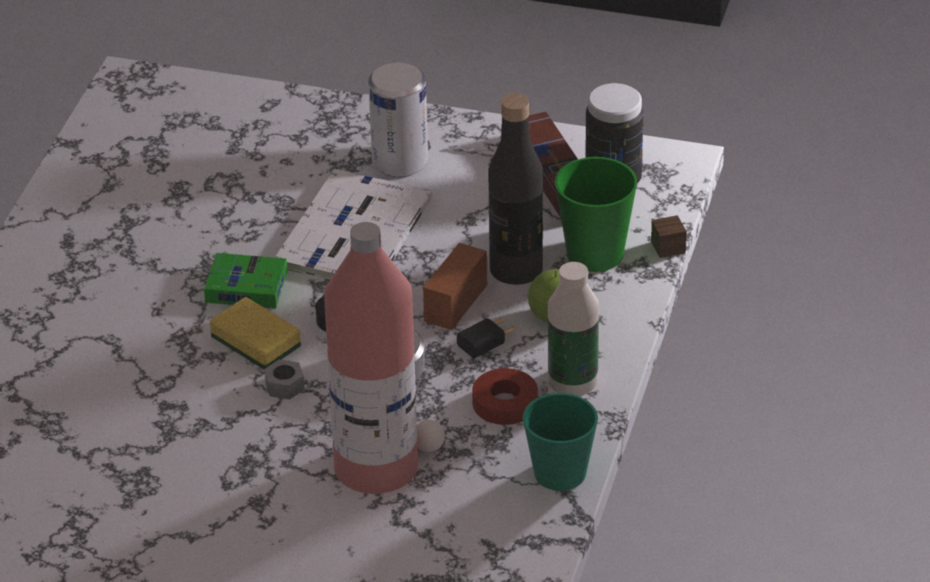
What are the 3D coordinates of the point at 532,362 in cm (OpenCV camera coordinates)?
(7.3, 7.8, 341.8)

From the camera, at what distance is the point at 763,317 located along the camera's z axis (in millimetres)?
4866

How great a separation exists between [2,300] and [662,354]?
1528 millimetres

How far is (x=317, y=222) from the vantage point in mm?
3596

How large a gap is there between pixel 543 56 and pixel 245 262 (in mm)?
1963

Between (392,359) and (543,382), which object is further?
(543,382)

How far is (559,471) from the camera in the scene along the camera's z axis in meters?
3.236

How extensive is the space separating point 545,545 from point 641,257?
1.574ft

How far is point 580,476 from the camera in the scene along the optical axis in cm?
325.7

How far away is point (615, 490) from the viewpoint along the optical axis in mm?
4569

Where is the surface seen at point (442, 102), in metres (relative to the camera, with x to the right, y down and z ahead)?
(-0.039, -0.318, 5.318)

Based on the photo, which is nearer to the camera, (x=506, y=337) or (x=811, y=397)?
(x=506, y=337)

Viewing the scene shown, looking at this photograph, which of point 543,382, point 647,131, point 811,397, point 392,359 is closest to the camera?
point 392,359

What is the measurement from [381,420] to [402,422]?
0.093ft

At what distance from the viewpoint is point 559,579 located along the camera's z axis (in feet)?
10.366

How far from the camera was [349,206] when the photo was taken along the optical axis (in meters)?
3.619

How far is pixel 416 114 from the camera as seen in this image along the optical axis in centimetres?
362.8
